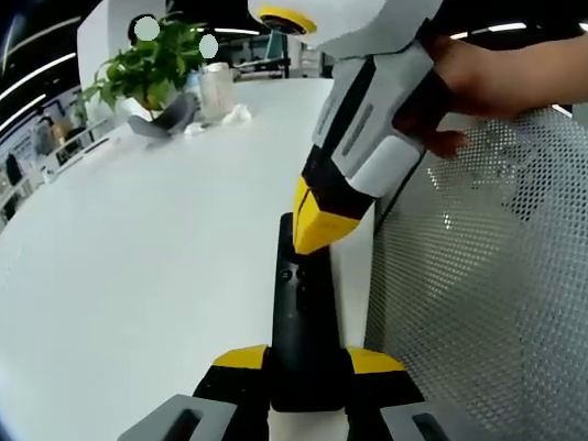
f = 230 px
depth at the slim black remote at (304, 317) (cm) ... 12
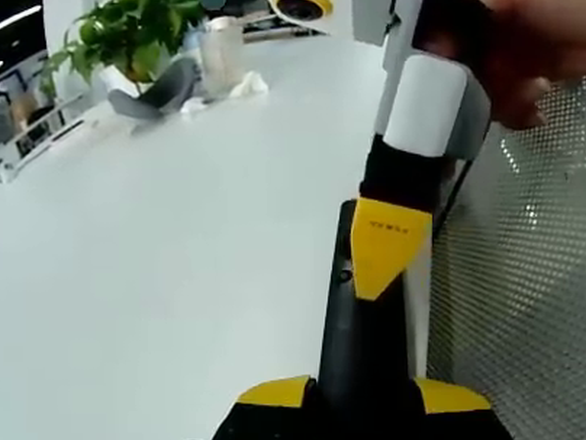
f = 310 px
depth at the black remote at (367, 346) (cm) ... 11
